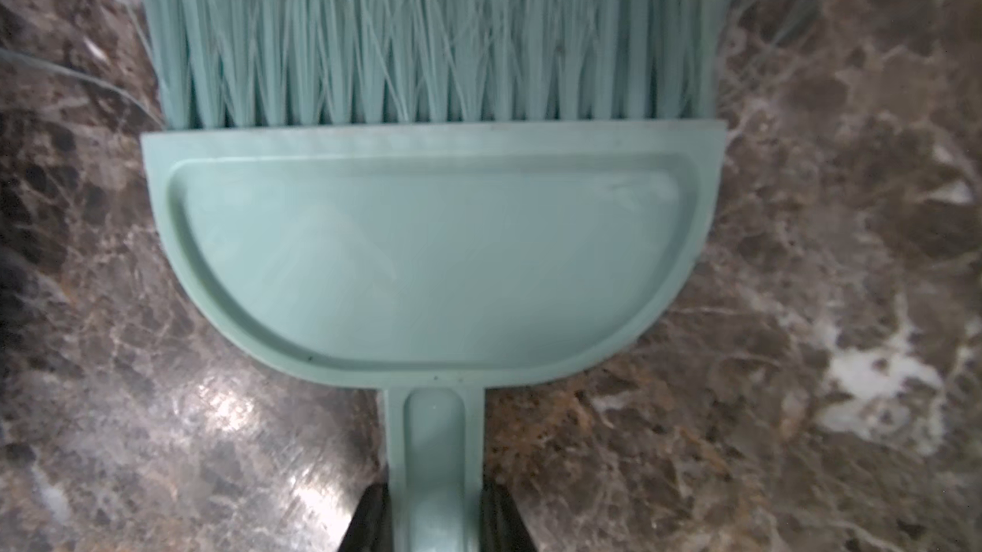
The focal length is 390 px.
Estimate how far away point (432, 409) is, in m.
0.090
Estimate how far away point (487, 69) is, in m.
0.082
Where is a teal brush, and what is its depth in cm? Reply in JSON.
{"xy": [436, 253], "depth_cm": 8.4}
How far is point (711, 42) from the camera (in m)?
0.086
